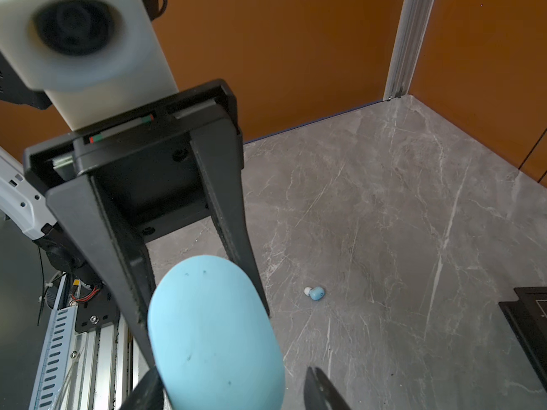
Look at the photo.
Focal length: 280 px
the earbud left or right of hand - right
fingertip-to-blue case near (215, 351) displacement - 5mm left, then 14mm up, then 0mm back
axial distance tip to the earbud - 258mm
